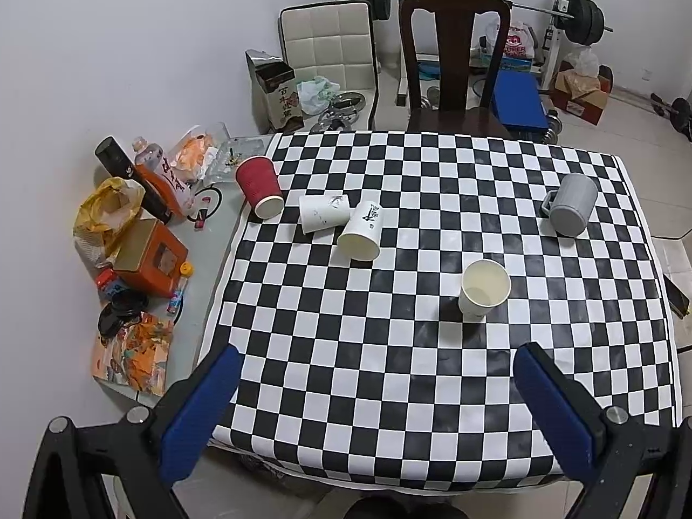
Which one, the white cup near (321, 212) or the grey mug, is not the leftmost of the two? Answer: The grey mug.
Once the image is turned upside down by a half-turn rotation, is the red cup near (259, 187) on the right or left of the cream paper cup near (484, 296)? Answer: Right.
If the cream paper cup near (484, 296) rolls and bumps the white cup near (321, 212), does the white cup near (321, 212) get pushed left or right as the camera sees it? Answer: Left.
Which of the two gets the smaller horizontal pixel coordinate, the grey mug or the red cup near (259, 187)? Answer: The red cup.
